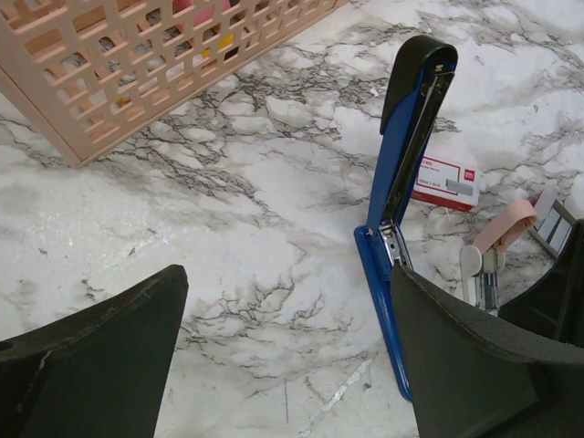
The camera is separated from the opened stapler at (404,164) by 0.25 metres.
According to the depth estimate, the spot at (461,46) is 0.39 metres from the camera.
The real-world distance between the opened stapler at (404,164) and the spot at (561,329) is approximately 0.16 metres.
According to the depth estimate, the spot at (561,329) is 0.27 metres from the camera.
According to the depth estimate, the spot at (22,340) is 0.08 metres from the camera.
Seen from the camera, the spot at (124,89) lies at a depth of 0.24 metres.
